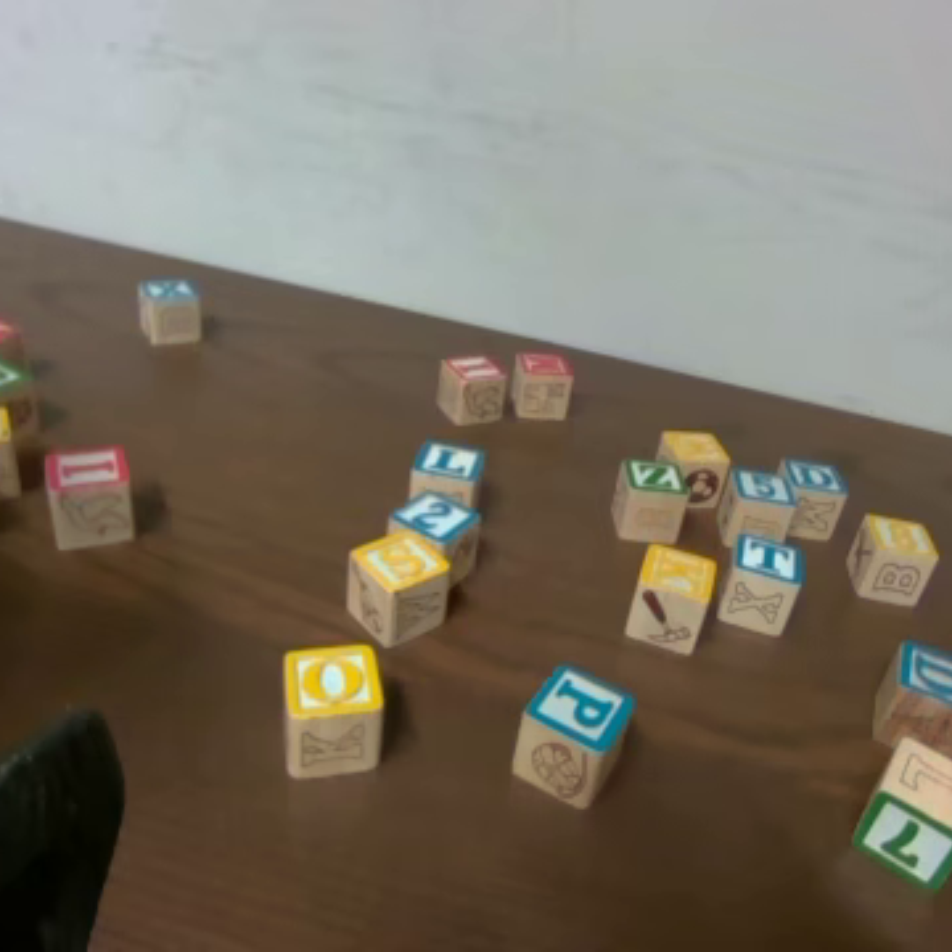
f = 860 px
1. Which way does the green block at x=913, y=844 slide in the picture if it's pulled toward the numbered cube at x=580, y=712, right or left?
Left
2. Suppose the left side of the image were blacked out. Would the green block at x=913, y=844 be hidden?
No
